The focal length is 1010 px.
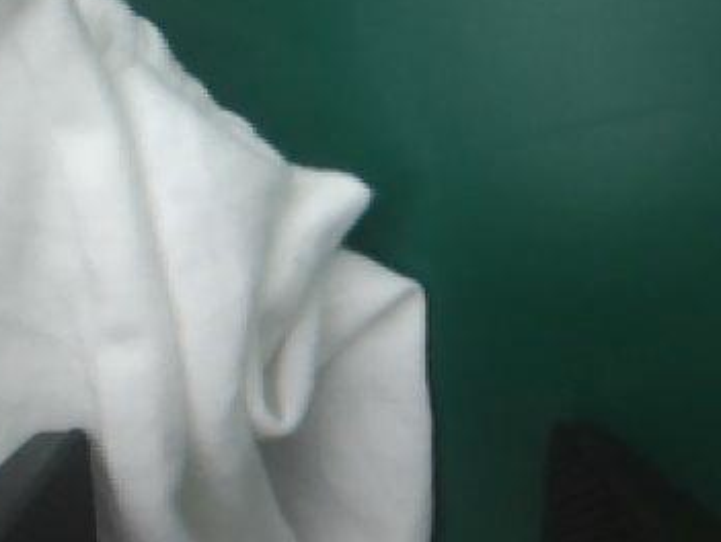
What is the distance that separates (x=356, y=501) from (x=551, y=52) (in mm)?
63

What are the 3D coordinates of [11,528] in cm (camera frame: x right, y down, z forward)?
(-3.2, 2.4, 9.4)

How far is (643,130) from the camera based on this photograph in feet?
0.390

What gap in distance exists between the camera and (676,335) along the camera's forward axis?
0.123 m

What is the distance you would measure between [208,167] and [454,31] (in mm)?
37

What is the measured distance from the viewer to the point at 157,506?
0.115 metres

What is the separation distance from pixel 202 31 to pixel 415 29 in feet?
0.102

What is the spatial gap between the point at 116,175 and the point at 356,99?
0.039 meters

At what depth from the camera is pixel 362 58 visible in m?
0.130

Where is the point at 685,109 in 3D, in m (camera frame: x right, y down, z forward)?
(0.036, -0.018, 0.117)

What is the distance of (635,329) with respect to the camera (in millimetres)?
125

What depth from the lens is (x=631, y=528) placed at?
9.6cm

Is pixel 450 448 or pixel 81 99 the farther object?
pixel 450 448

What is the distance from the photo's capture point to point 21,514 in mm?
96

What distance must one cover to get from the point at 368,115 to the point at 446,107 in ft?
0.035

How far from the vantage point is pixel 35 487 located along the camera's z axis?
0.332 feet

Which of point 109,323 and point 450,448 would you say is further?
point 450,448

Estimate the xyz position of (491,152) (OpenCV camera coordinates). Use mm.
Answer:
(16, -15, 126)

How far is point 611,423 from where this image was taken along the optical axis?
0.422ft
